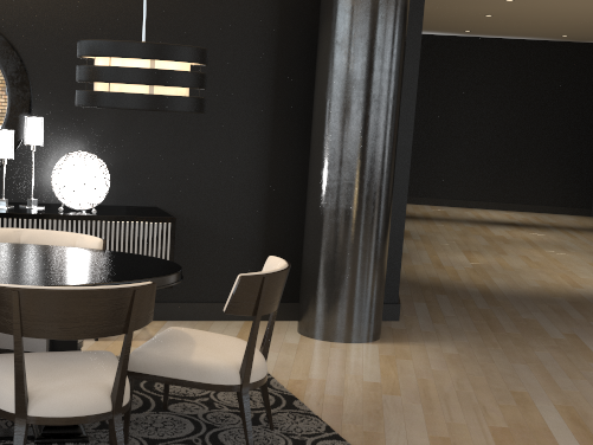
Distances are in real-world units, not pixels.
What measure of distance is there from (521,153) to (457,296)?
8.98 m

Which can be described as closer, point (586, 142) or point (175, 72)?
point (175, 72)

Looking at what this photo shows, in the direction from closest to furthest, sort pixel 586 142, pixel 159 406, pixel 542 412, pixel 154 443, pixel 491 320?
pixel 154 443 < pixel 159 406 < pixel 542 412 < pixel 491 320 < pixel 586 142

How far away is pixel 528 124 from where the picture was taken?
17.2 meters

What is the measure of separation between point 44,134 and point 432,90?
11.4 metres

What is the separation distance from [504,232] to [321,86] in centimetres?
785

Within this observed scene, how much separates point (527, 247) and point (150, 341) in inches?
341

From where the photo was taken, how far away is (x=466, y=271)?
10.2 m

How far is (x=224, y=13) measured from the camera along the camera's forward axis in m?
6.86

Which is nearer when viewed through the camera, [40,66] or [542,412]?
[542,412]

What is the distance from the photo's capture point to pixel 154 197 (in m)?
6.85

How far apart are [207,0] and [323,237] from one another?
5.57 feet

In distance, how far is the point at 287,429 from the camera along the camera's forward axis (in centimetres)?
473

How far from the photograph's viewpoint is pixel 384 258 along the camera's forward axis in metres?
6.76

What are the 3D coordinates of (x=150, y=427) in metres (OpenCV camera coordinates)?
(-0.65, 0.92, 4.59)

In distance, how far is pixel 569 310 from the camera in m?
8.44

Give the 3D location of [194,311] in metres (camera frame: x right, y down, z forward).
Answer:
(-0.69, 0.61, 7.01)

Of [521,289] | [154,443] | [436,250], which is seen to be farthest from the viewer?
[436,250]

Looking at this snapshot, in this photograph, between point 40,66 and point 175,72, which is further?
point 40,66

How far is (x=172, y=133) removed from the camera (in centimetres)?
684

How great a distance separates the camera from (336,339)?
6672 mm

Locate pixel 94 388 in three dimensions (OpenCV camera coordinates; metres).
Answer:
(-0.75, 0.61, 3.78)

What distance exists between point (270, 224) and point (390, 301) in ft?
3.52
